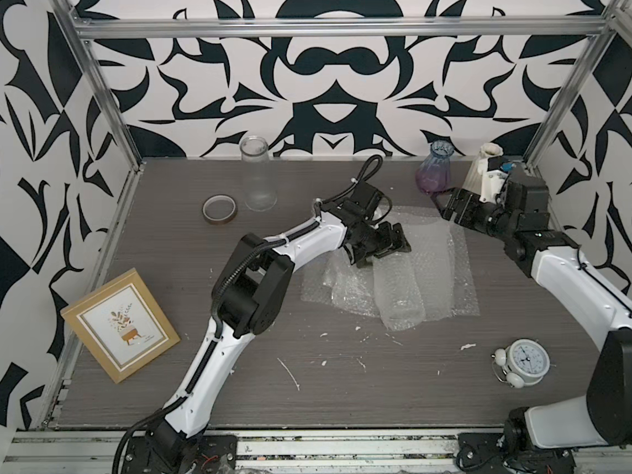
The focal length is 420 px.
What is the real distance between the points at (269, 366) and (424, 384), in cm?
31.5
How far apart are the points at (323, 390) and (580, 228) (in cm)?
75.9
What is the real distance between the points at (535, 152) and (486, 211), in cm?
59.4
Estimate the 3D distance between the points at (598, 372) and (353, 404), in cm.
46.6
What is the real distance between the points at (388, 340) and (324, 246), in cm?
32.5
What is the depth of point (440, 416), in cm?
80.5
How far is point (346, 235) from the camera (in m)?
0.76
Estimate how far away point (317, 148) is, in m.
1.25
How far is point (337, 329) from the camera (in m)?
0.91
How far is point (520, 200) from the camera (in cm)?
68.4
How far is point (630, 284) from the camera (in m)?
0.90
